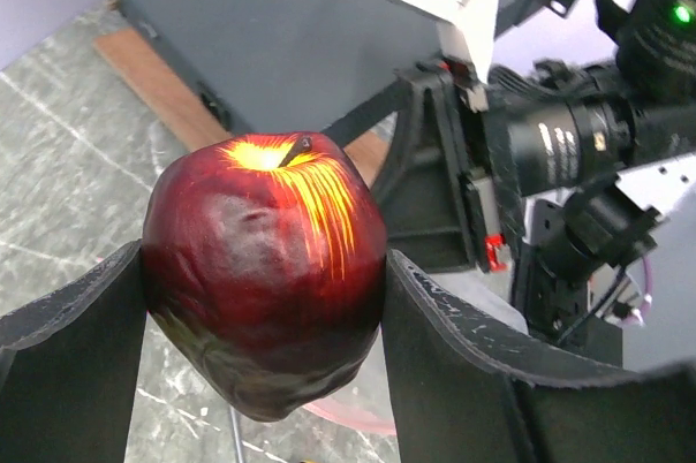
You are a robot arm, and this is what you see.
From the image, the width of the dark red round toy fruit is estimated at 6.5 cm.
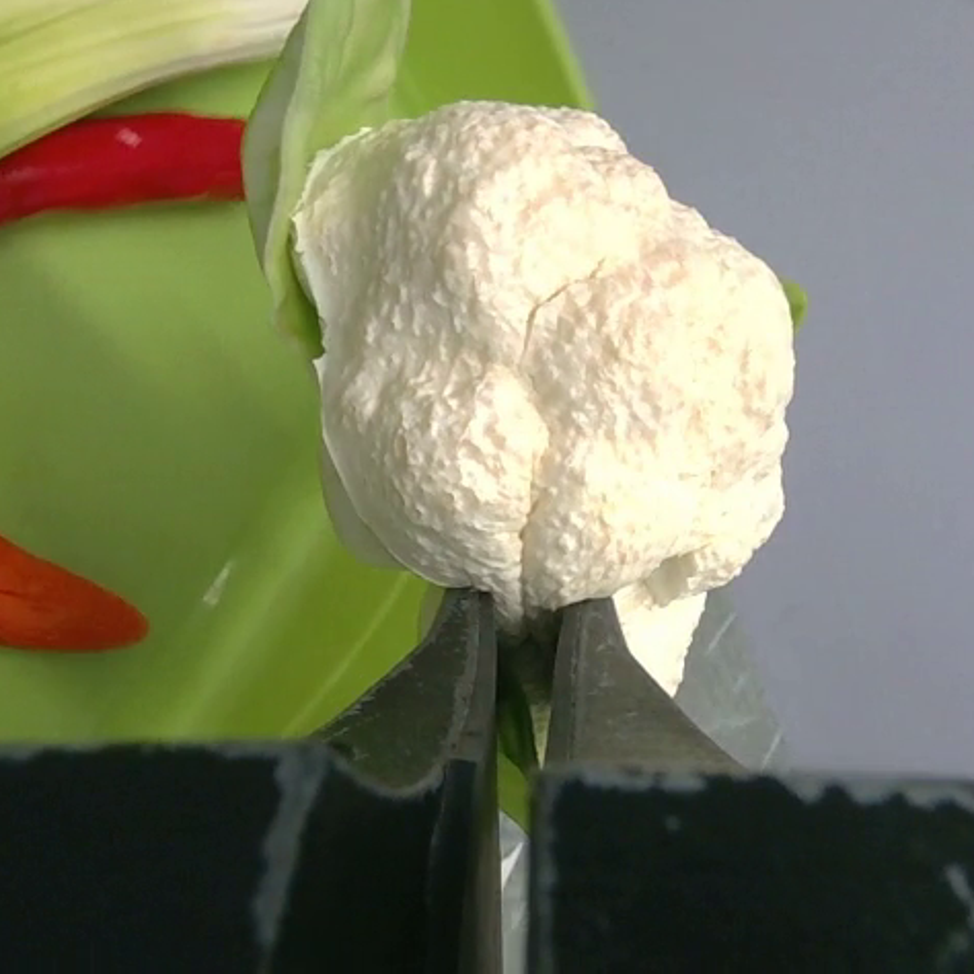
From the image, the width of the white cauliflower is estimated at 8.3 cm.
